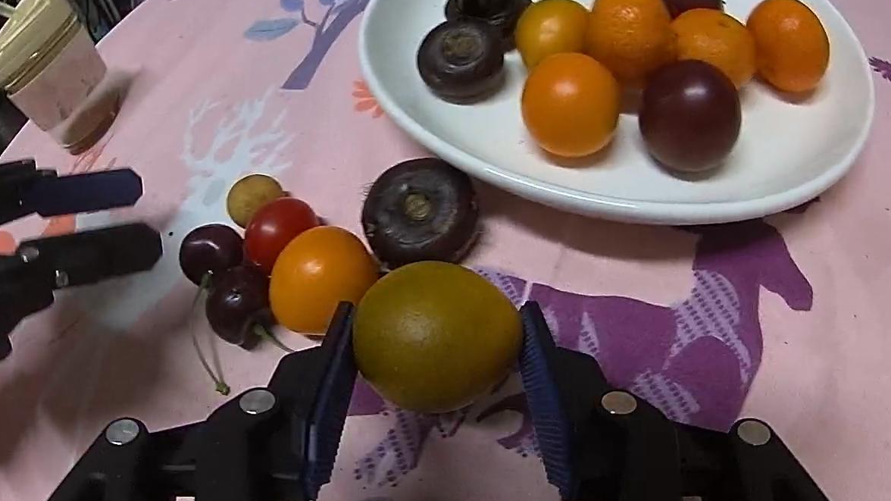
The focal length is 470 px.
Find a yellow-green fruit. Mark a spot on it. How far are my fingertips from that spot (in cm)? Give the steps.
Where the fingertips would meet: at (444, 324), depth ≈ 12.9 cm
Yellow-green fruit: at (435, 331), depth ≈ 10.5 cm
Ahead = object depth - fingertip depth = 10.5 - 12.9 = -2.4 cm
Right of the fingertips ≈ -0.2 cm
Down from the fingertips ≈ -0.5 cm
Straight-line distance = √(ahead² + right² + down²) = √((-2.4)² + (-0.2)² + (-0.5)²) = 2.5 cm
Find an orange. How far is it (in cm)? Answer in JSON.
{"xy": [570, 95], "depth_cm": 15.5}
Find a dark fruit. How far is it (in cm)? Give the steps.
Location: (422, 208)
Edges: (361, 218), (478, 206)
Span in the image = √((478 - 361)² + (218 - 206)²) = 118 px
Real span ≈ 4.2 cm
Depth = focal length · real span / span in the image = 470 · 4.2 / 118 = 16.7 cm
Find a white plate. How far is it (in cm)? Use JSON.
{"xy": [792, 150], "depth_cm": 15.4}
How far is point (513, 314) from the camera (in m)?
0.115
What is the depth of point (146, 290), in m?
0.186
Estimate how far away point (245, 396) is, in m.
0.077
